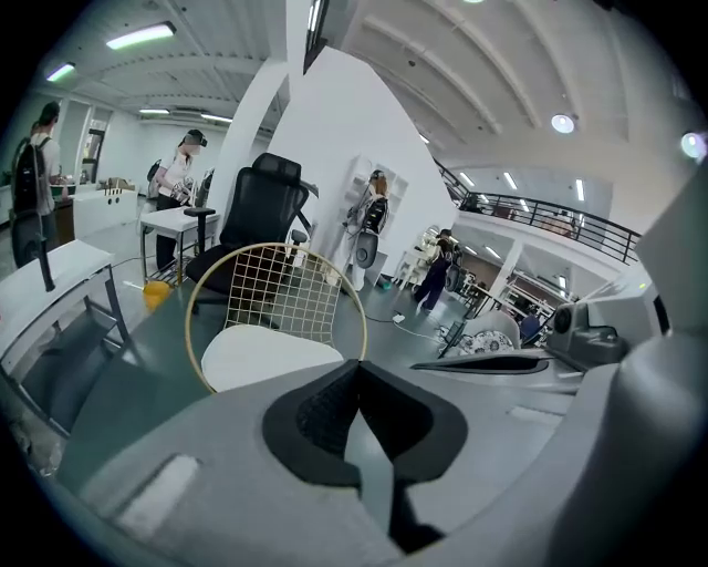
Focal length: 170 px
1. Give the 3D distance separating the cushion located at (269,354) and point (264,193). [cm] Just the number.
103.6
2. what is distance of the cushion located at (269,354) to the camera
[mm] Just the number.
444
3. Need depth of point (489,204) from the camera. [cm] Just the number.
387.5
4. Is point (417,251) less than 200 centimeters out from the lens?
No
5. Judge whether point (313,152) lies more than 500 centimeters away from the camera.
No
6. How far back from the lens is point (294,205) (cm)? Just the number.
107.5
